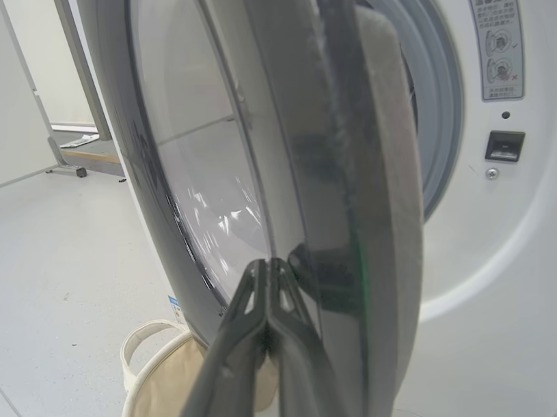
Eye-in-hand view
Query: Could you check which is nearer to the camera, the spot at [87, 142] or the spot at [517, 184]? Format: JSON
Result: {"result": "spot at [517, 184]"}
Query: Of the spot at [10, 251] and the spot at [125, 307], which sits deeper in the scene? Format: JSON
Result: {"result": "spot at [10, 251]"}
Query: Which one is closer up, the spot at [20, 38] or the spot at [132, 297]? Format: JSON
Result: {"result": "spot at [132, 297]"}
Query: Measure the spot at [87, 142] to the spot at [132, 297], straight line. I need it in centimetres. Format: JSON
Result: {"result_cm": 155.0}
Query: Work out how far the spot at [10, 251] is from the spot at [473, 198]. I need it in centimetres. Format: JSON
Result: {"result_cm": 151.2}
Query: What's the depth of the spot at [473, 198] in this frame, in centimetres? Format: JSON
Result: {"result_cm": 26.5}
